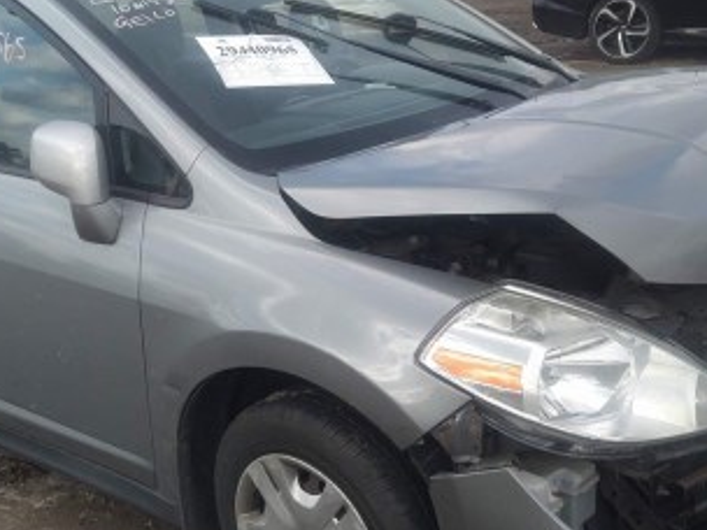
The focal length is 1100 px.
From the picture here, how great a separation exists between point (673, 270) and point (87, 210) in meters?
1.39

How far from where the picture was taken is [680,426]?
218 cm

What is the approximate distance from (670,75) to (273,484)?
1645 millimetres

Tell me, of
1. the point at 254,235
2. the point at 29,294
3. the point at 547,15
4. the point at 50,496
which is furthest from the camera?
the point at 547,15

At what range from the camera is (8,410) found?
3.25m

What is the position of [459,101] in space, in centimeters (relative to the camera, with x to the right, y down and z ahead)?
(31, -47, 321)

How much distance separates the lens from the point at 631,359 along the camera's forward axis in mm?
2205

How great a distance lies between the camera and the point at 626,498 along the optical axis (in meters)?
2.24

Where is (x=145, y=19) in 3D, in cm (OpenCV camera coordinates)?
(-57, -67, 303)

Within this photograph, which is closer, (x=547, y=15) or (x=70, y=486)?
(x=70, y=486)

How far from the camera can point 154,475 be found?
2886mm

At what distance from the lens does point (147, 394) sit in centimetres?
279

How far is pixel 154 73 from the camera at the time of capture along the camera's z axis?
284 centimetres

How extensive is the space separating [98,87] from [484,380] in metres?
1.31

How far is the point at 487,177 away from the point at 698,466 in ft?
2.39

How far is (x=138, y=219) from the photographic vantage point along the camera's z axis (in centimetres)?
275

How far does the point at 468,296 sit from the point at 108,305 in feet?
3.32

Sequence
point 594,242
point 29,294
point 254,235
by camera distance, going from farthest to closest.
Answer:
point 29,294 → point 254,235 → point 594,242

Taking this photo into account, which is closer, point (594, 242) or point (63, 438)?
point (594, 242)

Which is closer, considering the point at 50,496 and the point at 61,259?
the point at 61,259

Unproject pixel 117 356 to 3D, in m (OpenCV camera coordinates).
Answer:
(-0.61, 0.24, 2.84)

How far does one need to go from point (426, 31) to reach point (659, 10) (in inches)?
306

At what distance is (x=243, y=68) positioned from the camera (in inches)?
117
